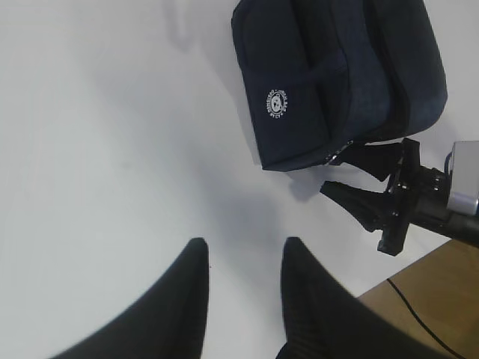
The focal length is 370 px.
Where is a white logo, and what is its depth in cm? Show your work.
Position in the image: (277, 101)
Endpoints: (276, 90), (276, 117)
Size in pixels = 117 - 90 = 27 px
Actual size ~ 2.9 cm
Distance from the camera = focal length * actual size / size in pixels = 370 * 2.9 / 27 = 39.7 cm
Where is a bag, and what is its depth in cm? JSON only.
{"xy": [341, 72], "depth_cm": 30.5}
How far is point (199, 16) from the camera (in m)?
0.487
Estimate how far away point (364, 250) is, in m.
0.494
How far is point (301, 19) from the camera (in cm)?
34.0
